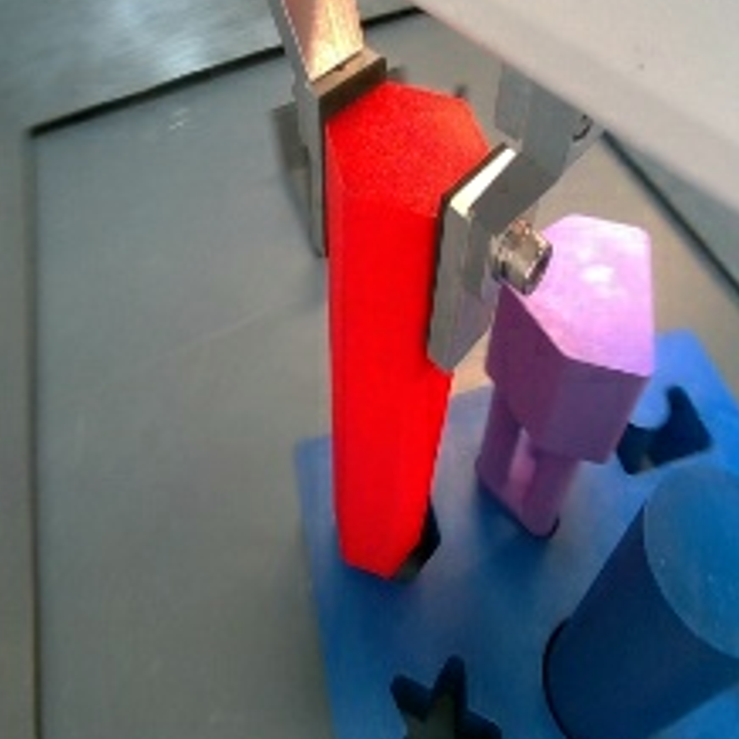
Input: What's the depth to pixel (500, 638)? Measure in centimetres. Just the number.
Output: 22.5
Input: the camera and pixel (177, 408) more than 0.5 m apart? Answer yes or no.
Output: No.
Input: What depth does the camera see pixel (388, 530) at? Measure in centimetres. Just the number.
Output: 21.1
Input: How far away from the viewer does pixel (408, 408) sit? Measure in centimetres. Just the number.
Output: 17.1
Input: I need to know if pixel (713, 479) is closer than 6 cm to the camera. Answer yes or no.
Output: No.
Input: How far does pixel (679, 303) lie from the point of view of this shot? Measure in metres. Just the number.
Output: 0.378
